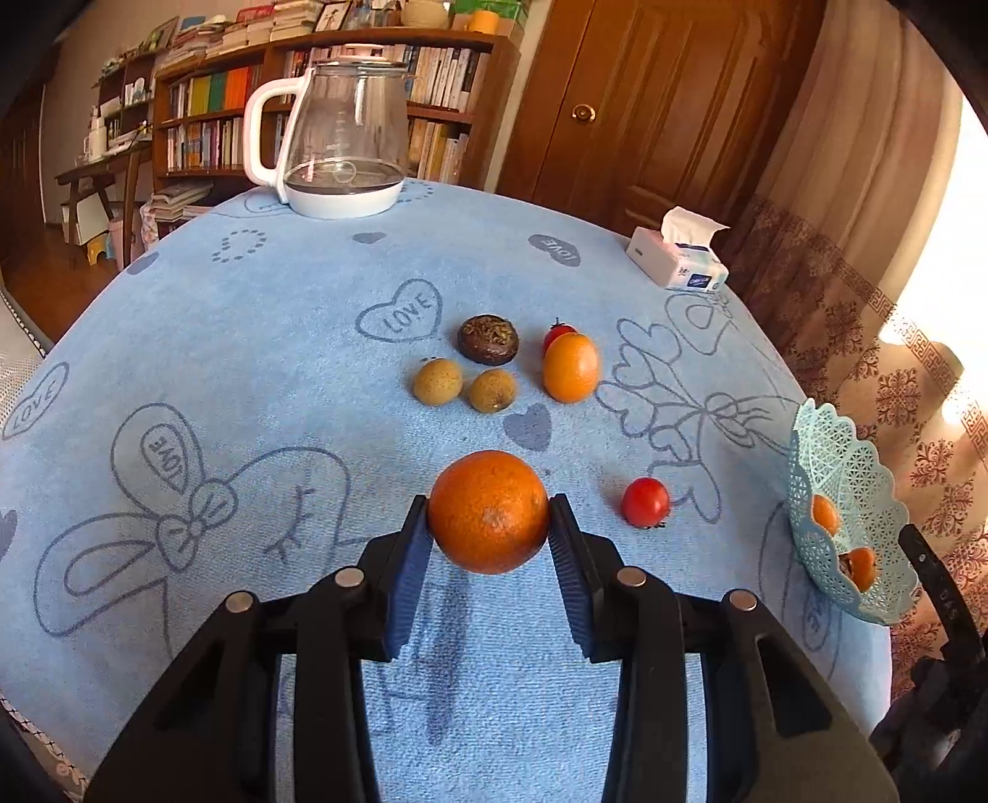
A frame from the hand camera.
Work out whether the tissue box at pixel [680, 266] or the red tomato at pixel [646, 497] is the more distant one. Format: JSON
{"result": "tissue box"}

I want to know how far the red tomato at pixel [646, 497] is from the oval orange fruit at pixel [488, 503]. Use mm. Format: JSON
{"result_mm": 121}

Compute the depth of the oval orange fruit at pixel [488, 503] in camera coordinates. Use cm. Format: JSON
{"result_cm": 10.1}

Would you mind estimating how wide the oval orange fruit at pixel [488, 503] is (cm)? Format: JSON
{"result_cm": 3.5}

